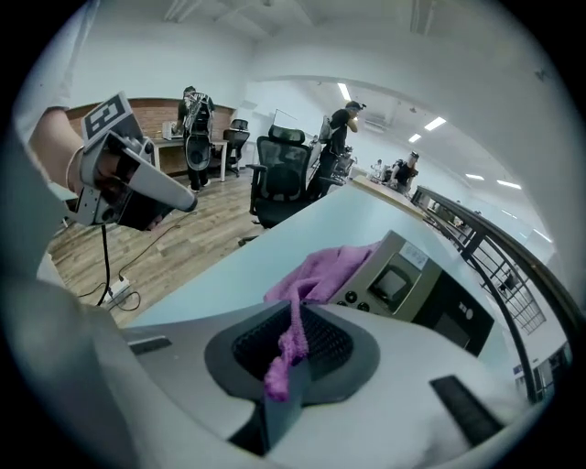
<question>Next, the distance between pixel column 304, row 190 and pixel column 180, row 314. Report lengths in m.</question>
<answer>1.328 m.</answer>
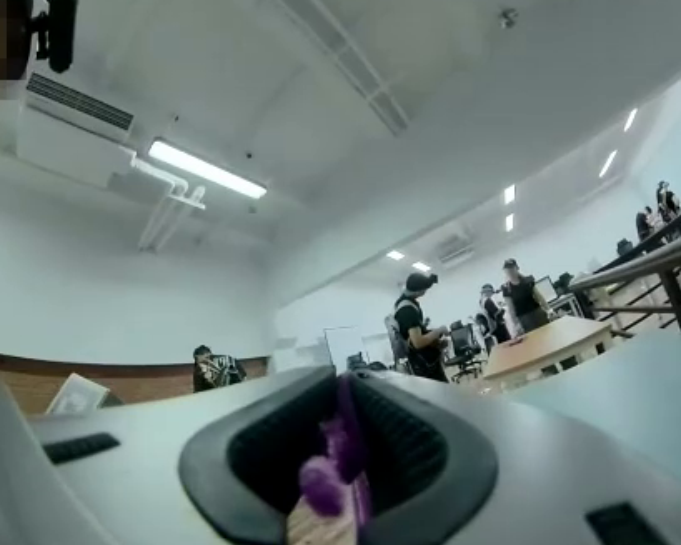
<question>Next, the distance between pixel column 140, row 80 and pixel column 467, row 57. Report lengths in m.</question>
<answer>3.408 m.</answer>
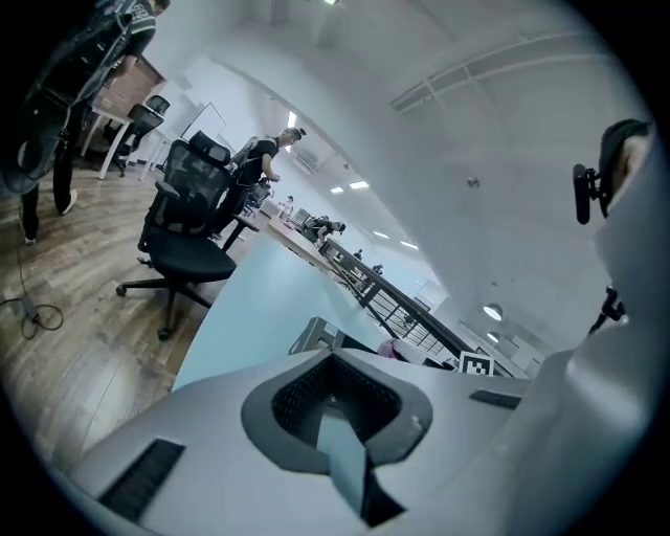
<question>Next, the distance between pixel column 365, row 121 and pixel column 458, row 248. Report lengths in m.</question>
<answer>3.377 m.</answer>
